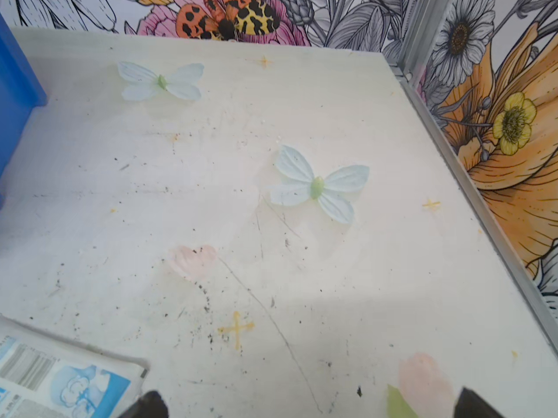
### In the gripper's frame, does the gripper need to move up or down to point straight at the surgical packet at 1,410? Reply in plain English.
Shift down.

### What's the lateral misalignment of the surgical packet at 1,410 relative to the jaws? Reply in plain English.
About 6.8 inches left.

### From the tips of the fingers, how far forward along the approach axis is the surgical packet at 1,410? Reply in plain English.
About 1.8 inches along the axis.

